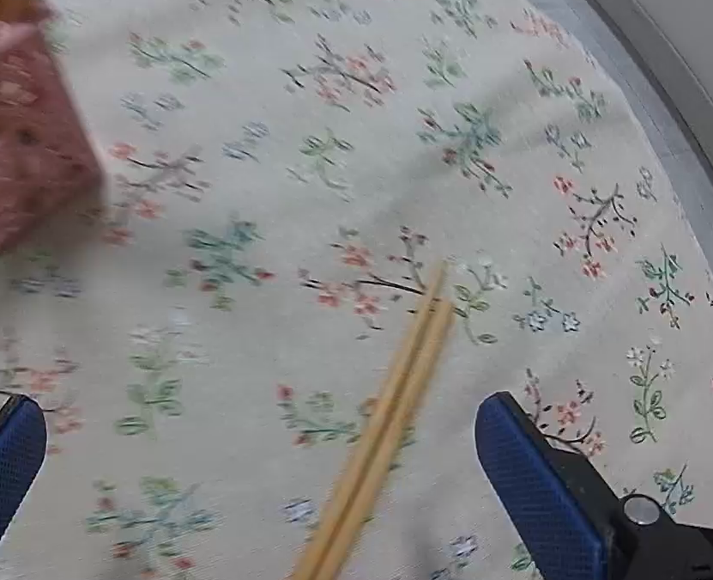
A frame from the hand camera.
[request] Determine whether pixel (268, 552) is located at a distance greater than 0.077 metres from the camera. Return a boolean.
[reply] true
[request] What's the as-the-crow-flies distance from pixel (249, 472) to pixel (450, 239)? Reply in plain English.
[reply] From pixel (249, 472) to pixel (450, 239) it is 0.128 metres.
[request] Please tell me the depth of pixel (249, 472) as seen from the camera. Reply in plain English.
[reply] The camera is separated from pixel (249, 472) by 0.184 metres.
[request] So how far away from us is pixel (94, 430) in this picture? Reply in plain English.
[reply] The estimated depth of pixel (94, 430) from the camera is 0.178 metres.
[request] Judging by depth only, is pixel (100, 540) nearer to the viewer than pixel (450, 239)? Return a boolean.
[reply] true
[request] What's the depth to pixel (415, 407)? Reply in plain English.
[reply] Pixel (415, 407) is at a depth of 0.201 metres.
